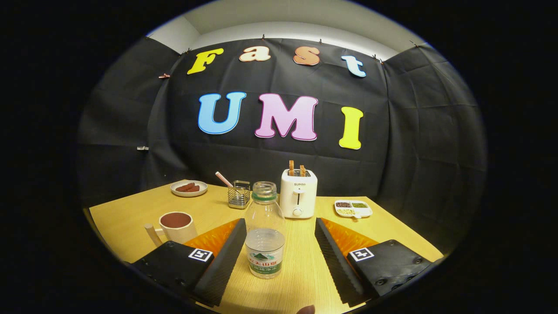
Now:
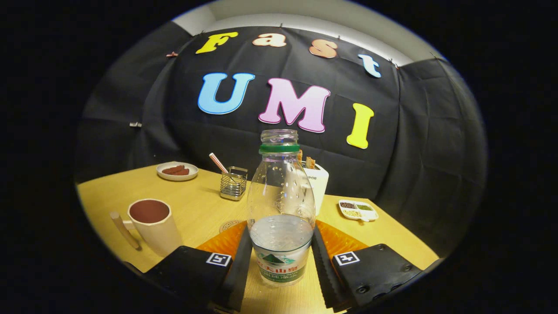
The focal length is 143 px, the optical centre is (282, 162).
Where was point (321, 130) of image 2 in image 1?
[314, 137]
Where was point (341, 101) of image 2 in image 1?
[330, 107]
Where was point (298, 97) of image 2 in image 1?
[288, 109]
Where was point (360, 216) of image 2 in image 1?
[353, 214]
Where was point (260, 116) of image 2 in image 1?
[256, 132]
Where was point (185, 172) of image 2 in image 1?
[196, 188]
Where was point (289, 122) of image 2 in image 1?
[283, 134]
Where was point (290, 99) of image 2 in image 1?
[282, 112]
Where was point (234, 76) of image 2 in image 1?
[227, 95]
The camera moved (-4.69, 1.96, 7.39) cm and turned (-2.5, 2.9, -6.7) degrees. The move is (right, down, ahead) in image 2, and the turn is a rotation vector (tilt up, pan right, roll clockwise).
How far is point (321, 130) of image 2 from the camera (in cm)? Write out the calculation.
In image 1: (314, 137)
Lens distortion: too large to triangulate
Estimated depth ≈ 71.1 cm
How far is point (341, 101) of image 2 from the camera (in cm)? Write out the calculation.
In image 1: (330, 107)
Lens distortion: too large to triangulate
Estimated depth ≈ 69.2 cm
